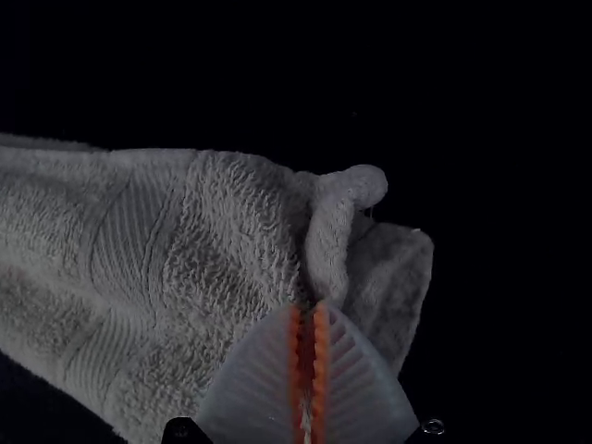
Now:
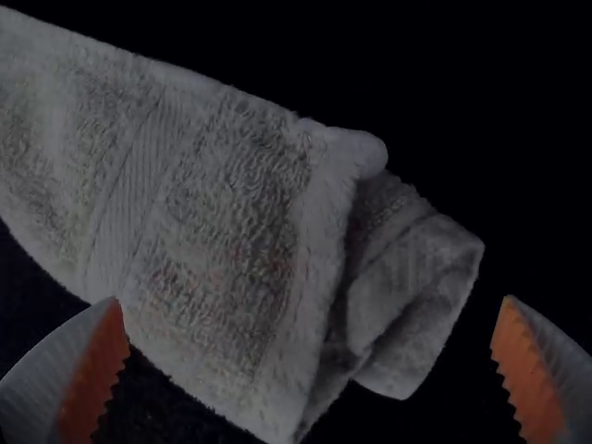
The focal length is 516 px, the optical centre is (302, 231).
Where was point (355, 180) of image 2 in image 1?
moved
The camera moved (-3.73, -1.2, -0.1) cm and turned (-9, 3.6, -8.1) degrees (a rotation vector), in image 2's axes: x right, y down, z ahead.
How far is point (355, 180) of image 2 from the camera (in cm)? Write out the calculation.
Match in image 1: it moved, so can't triangulate
Depth by eye ≈ 12.4 cm
